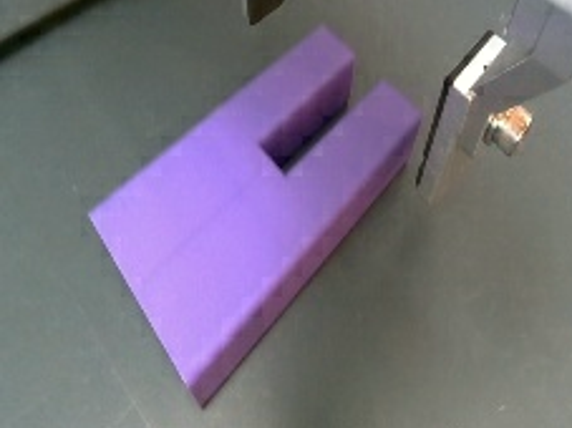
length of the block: 0.10 meters.
